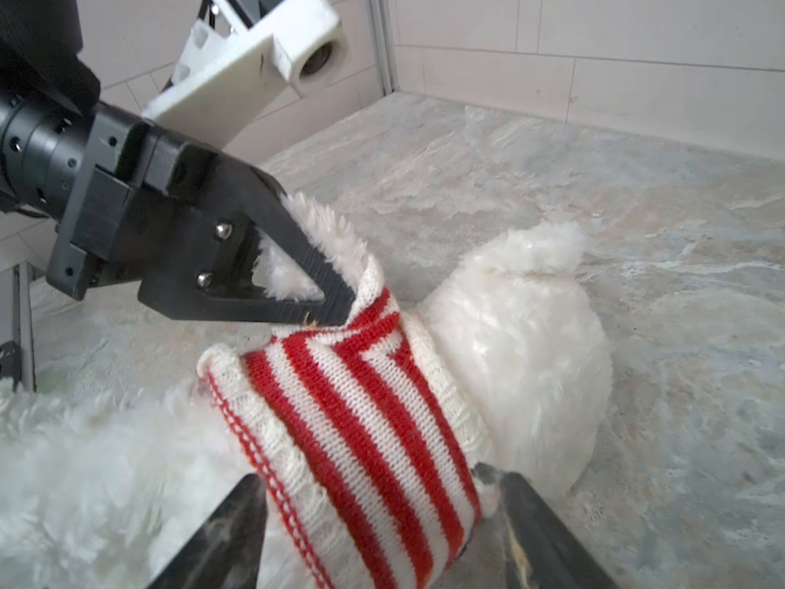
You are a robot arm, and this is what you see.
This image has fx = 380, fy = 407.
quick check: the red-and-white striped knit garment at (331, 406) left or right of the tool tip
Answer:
left
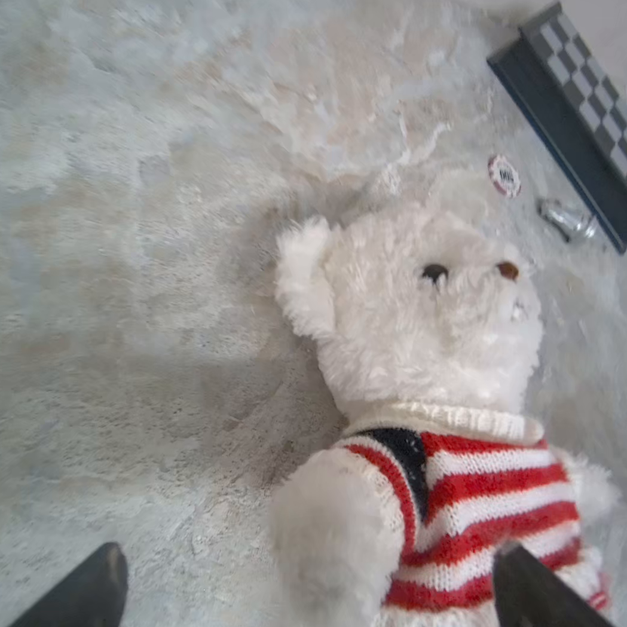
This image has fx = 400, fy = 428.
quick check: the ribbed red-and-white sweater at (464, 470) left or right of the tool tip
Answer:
right
